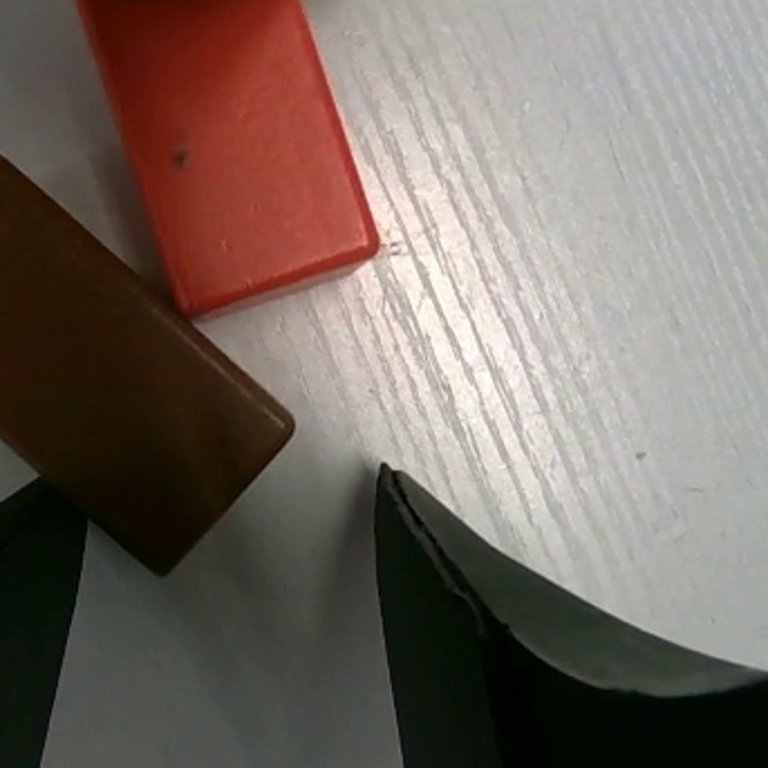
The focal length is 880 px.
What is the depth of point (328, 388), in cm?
15.2
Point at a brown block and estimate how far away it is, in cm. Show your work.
Location: (68, 359)
Endpoints: (3, 439), (145, 280)
Size in pixels = √((145 - 3)² + (439 - 280)²) = 213 px
True size ≈ 3.0 cm
Distance from the camera = focal length · true size / size in pixels = 880 · 3.0 / 213 = 12.4 cm
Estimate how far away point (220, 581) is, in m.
0.152
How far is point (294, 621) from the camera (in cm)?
15.3
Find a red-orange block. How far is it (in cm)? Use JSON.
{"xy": [213, 99], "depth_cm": 12.0}
